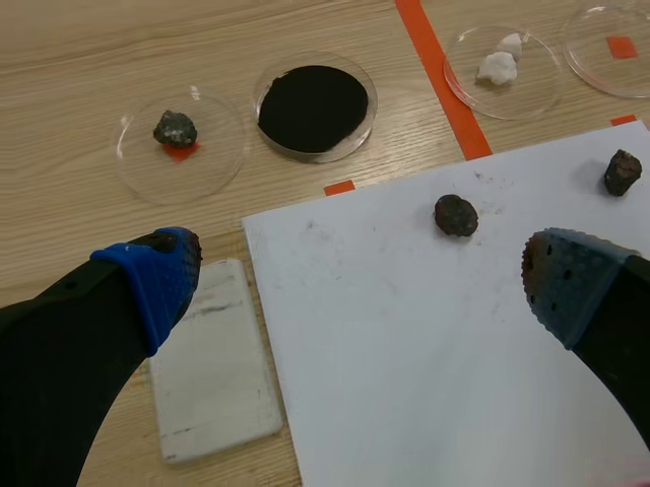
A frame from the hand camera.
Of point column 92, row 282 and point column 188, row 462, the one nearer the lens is point column 92, row 282.
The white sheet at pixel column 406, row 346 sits 23.5 centimetres from the camera.
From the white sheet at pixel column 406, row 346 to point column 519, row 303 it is 7.5 centimetres.
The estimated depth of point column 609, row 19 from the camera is 32.7 centimetres.
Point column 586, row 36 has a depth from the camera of 32.0 centimetres.
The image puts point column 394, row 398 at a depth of 22.4 centimetres.
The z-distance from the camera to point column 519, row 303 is 24.3 centimetres.
